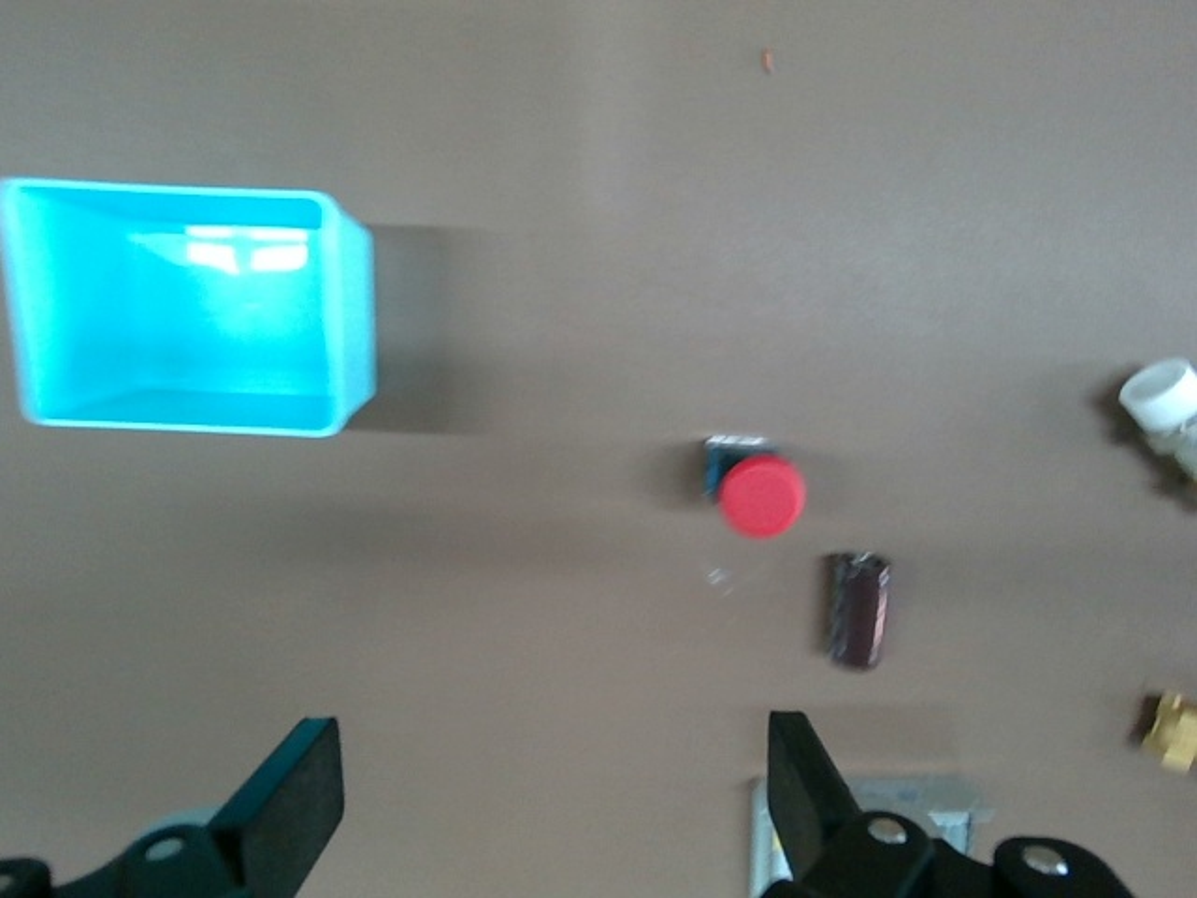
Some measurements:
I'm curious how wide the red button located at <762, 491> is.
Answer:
Around 3.8 centimeters across.
